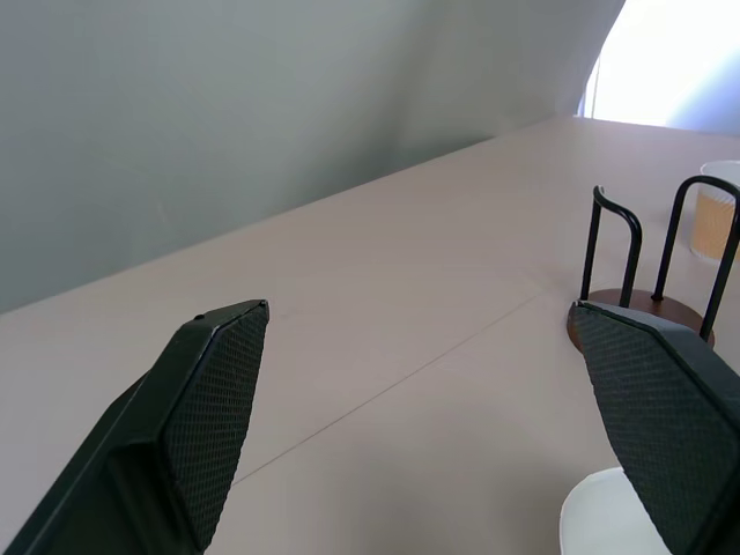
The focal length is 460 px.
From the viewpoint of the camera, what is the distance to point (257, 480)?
11.25 inches

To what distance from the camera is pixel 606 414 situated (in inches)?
3.56

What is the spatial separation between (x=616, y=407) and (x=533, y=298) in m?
0.340

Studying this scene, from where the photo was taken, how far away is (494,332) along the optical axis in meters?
0.379

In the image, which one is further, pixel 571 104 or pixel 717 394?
pixel 571 104

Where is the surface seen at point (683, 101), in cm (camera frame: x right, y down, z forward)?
(60.5, -34.8, 85.9)

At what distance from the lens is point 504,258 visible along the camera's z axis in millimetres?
471

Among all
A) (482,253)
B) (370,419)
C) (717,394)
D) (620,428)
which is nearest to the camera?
(717,394)

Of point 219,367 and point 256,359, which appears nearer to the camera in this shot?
point 219,367

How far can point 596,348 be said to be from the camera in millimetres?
94

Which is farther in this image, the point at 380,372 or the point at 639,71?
the point at 639,71

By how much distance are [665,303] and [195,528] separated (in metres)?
0.406

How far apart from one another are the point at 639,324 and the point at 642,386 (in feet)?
0.035

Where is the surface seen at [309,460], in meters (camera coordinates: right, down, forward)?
(-0.038, 0.116, 0.293)

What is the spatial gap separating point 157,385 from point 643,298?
1.341ft

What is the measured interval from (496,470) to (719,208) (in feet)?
1.035

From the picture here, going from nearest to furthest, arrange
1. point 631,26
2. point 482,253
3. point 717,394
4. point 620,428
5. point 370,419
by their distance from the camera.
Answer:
point 717,394 → point 620,428 → point 370,419 → point 482,253 → point 631,26

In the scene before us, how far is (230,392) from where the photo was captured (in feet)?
0.260

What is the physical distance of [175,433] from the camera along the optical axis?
0.199 ft

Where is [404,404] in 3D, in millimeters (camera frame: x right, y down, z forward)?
(25, 88, 328)

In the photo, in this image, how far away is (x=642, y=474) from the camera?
0.077 metres

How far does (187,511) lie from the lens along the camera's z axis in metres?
0.064

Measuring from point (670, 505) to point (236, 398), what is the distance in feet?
0.241
